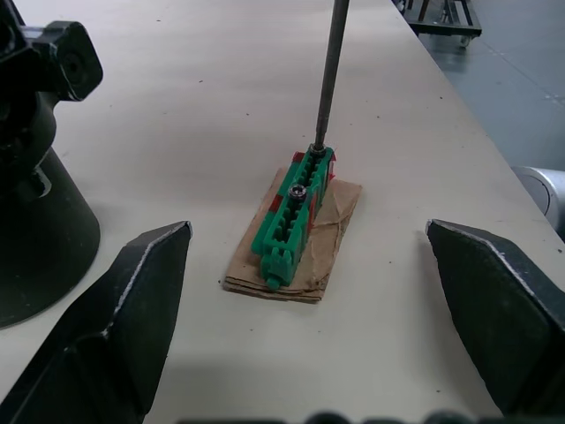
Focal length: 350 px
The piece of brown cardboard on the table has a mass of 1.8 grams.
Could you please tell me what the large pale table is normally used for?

It is normally used to support items while people or machines work on them.

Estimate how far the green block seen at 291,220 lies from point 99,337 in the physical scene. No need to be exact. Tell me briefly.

About 6 centimetres, straight-line.

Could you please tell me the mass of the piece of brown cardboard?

1.8 grams

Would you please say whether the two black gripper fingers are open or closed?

The gripper fingers are open, with a wide gap between them.

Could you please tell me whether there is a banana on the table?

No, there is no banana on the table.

